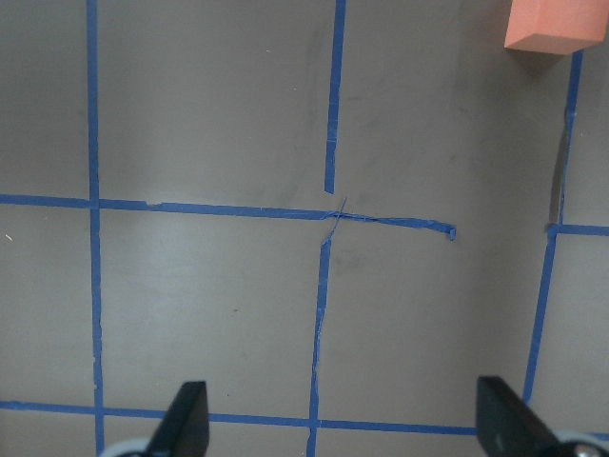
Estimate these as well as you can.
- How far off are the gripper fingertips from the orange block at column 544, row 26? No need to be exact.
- 0.37 meters.
